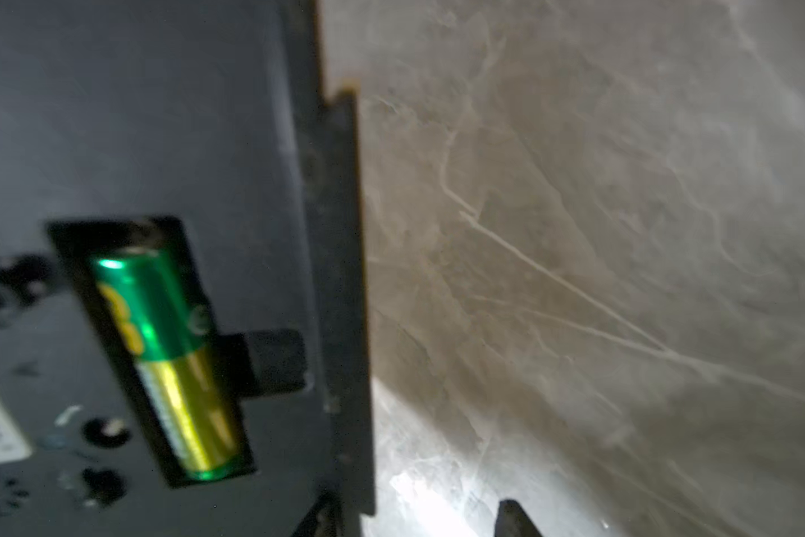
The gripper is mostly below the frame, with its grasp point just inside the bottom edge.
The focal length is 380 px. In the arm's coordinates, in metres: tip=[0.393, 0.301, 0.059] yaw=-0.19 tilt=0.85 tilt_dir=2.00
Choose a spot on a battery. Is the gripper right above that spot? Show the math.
Battery: pixel (165, 326)
Spot straight below the gripper: (490, 481)
Gap right in the picture: about -0.010 m
Gap up in the picture: about 0.040 m
Picture right, in the arm's axes = (cos(yaw), sin(yaw)) = (cos(-0.19), sin(-0.19)) = (0.982, -0.189)
Picture up, in the arm's axes = (-sin(yaw), cos(yaw)) = (0.189, 0.982)
Move = gap right * picture right + gap up * picture up = -0.010 * (0.982, -0.189) + 0.040 * (0.189, 0.982) = (-0.002, 0.041) m
Target = tip + move = (0.393, 0.301) + (-0.002, 0.041) = (0.391, 0.342) m
Length of the move = sqrt((-0.002)^2 + 0.041^2) = 0.041 m
Lined up (within 0.02 m)? 0.041 >= 0.02, so no
